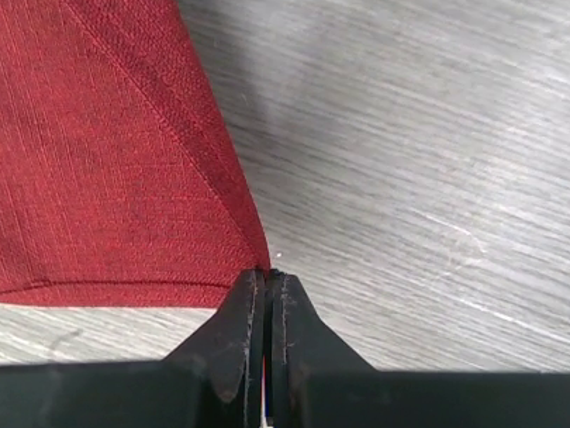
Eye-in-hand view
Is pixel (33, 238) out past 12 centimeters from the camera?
yes
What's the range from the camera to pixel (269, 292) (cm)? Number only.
12.6
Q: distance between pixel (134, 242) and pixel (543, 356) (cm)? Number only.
15.9
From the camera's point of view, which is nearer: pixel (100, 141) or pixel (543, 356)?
pixel (100, 141)
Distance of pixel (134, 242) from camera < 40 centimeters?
yes
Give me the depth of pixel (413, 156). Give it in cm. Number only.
19.4
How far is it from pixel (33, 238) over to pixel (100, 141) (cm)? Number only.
5.5
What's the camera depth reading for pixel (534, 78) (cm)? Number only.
18.3
